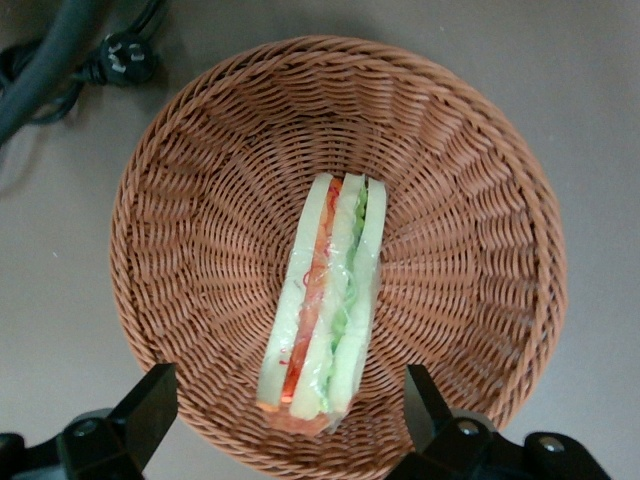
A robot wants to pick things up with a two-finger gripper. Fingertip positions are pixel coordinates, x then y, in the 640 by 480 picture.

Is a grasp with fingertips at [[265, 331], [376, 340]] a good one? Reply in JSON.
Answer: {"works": true}

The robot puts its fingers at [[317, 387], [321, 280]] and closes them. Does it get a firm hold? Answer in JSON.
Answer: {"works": false, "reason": "finger_hits_object"}

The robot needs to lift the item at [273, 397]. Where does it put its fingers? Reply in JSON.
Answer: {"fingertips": [[261, 303], [387, 348]]}

